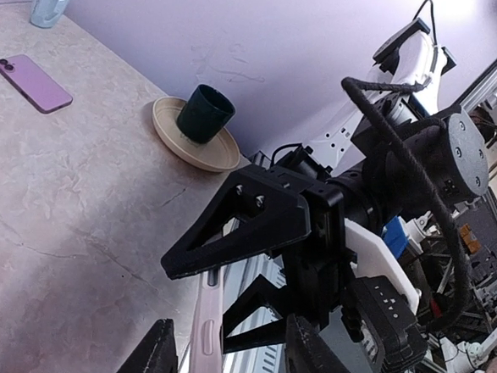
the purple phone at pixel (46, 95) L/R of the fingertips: left
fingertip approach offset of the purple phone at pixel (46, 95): 0.345 meters
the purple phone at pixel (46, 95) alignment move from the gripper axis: left by 0.276 meters, up by 0.037 meters
